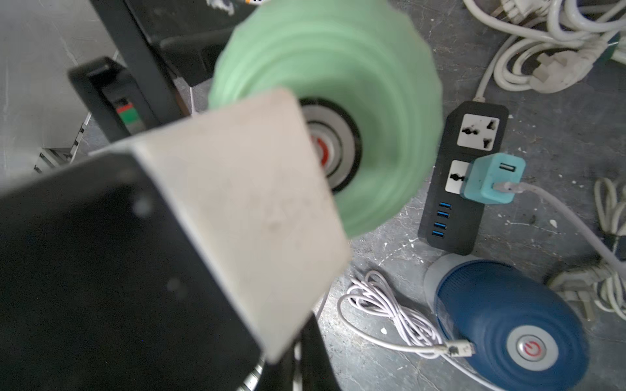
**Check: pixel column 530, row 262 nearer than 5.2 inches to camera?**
No.

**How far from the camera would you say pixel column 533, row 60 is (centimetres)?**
I'd estimate 25.3 centimetres.

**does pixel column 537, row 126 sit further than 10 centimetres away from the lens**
Yes.

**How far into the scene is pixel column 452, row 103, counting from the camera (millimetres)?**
Somewhere near 274 millimetres.

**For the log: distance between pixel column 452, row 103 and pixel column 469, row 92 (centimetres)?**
Close to 2.1 centimetres.

